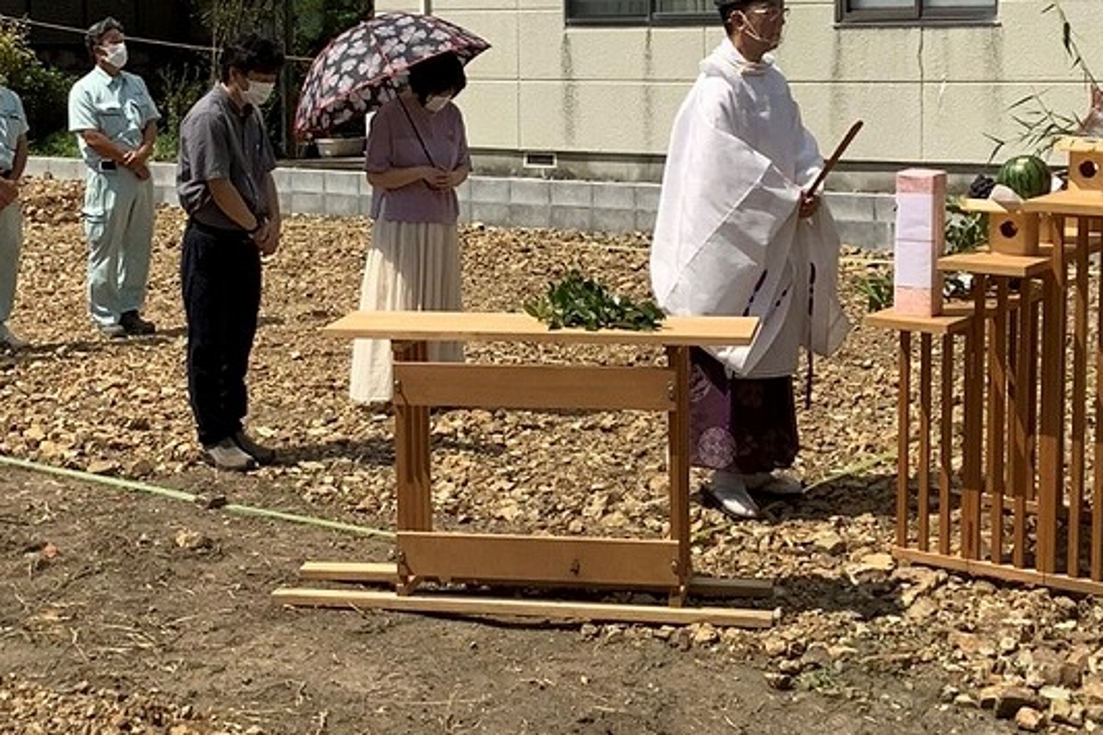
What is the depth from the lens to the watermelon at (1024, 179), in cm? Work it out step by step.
Edges: (996, 177), (1052, 177)
Real size across the view ≈ 16.5 cm
Size in pixels = 1052 − 996 = 56 px
Focal length ≈ 2000 px
Depth = focal length × real size ÷ size in pixels = 2000 × 16.5 ÷ 56 = 589.3 cm
